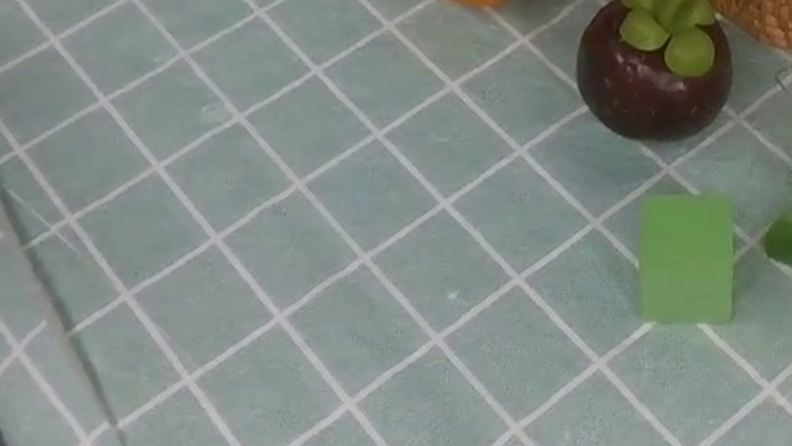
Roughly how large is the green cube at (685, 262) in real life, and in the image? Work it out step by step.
Real size ≈ 4.8 cm
Opposite edges: (684, 323), (688, 194)
Size in pixels = √((688 - 684)² + (323 - 194)²) = 129 px
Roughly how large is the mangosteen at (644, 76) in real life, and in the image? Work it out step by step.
Real size ≈ 6.5 cm
Opposite edges: (600, 121), (713, 8)
Size in pixels = √((713 - 600)² + (121 - 8)²) = 160 px
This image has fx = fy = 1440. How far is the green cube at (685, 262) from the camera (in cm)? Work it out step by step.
Depth = focal length · real size / size in pixels = 1440 · 4.8 / 129 = 53.6 cm
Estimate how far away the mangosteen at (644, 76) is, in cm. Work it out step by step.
Depth = focal length · real size / size in pixels = 1440 · 6.5 / 160 = 58.5 cm
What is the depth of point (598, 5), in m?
0.665
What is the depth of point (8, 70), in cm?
65.8
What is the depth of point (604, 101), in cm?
58.7
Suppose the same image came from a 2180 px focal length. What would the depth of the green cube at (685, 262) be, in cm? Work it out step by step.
Depth = focal length · real size / size in pixels = 2180 · 4.8 / 129 = 81.1 cm
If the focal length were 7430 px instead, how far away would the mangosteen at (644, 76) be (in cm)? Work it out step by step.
Depth = focal length · real size / size in pixels = 7430 · 6.5 / 160 = 301.8 cm
